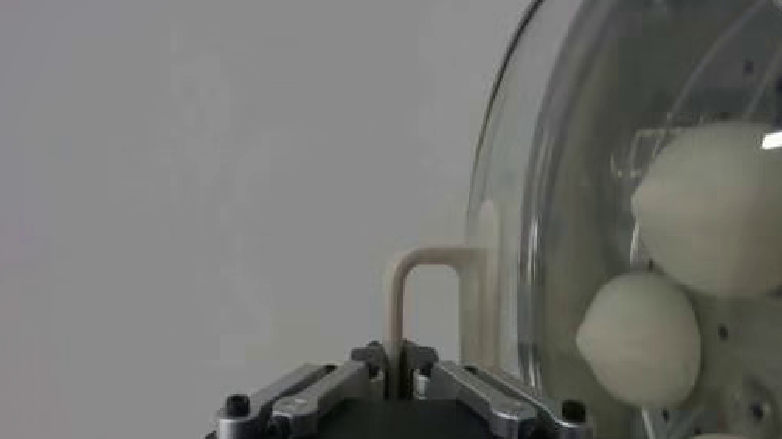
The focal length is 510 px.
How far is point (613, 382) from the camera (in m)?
0.28
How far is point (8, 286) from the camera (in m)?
0.50
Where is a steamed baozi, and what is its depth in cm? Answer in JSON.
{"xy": [723, 208], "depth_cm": 20.2}
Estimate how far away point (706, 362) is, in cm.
25.8
